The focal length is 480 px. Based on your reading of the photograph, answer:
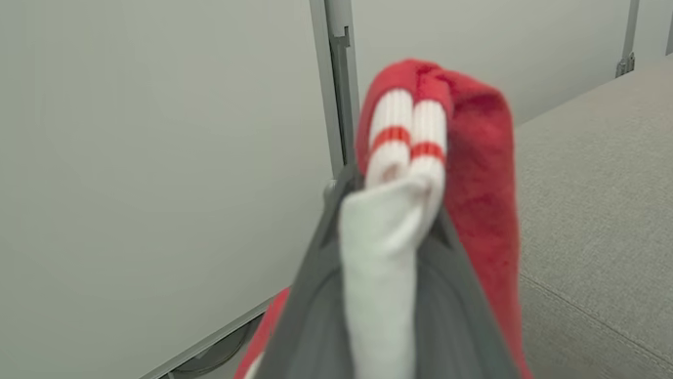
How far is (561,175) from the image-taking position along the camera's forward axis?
0.536m

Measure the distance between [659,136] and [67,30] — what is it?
2.369 ft

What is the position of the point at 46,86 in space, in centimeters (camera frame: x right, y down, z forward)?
(-31.3, -11.3, 54.4)

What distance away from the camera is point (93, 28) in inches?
21.64

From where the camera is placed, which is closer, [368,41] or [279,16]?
[279,16]

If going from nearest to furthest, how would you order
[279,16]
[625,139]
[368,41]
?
[625,139]
[279,16]
[368,41]

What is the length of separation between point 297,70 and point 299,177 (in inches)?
6.94

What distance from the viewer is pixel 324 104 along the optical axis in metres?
0.777

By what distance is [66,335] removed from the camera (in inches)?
26.11

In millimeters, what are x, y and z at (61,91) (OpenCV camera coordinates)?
(-303, -110, 555)

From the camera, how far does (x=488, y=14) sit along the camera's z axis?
0.929 meters

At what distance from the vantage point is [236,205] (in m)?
0.748

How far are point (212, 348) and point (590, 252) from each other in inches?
25.88

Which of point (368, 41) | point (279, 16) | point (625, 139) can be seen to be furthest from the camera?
point (368, 41)

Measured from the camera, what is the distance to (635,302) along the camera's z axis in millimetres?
382

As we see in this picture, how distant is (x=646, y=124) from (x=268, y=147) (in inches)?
21.48

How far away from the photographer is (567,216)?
1.562 feet

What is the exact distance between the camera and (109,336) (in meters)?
0.701

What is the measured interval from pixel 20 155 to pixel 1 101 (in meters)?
0.062

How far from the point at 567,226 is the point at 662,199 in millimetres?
108

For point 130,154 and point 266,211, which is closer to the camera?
point 130,154

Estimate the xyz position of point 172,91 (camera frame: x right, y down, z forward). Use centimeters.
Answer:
(-20.7, -12.6, 62.6)
